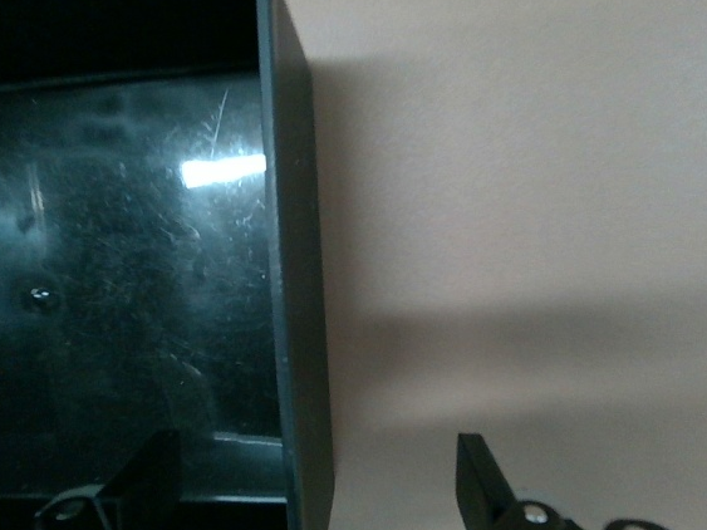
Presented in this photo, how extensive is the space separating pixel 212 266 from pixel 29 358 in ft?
0.408

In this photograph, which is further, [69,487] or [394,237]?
[69,487]

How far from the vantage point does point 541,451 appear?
237mm

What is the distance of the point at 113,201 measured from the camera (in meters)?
0.261

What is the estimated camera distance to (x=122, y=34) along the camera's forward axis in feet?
0.678

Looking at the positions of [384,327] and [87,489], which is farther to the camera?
[87,489]

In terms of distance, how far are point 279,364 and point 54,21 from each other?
0.168 m

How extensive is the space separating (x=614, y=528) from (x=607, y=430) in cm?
15.2

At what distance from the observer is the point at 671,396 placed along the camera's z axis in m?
0.226

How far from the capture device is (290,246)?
0.483 ft

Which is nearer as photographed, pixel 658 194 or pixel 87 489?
pixel 658 194

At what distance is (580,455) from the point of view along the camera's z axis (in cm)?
23.4

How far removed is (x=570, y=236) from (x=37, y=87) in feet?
0.949

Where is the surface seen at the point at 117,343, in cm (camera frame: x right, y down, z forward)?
(-13.1, 4.4, 26.8)

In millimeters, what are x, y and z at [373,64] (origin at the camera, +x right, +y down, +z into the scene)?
(10, -100, 243)

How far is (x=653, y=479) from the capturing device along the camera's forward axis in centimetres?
22.9

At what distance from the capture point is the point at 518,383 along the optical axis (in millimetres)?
237

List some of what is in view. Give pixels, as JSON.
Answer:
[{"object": "box wall", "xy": [298, 281]}]
